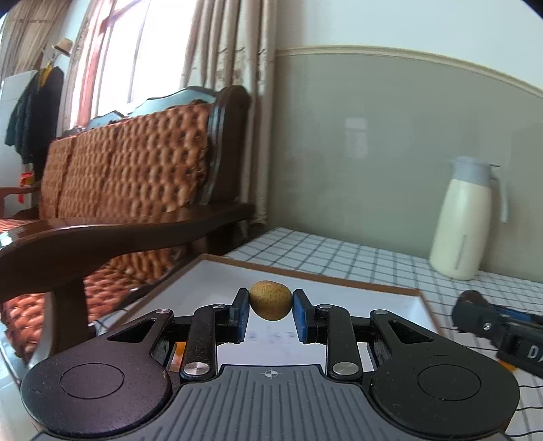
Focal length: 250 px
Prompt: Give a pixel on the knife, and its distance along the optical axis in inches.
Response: I'd need a view that shows the knife, and this one doesn't.

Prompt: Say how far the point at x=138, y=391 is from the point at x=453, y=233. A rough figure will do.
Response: ~23 inches.

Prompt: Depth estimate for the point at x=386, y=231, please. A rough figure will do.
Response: ~25 inches.

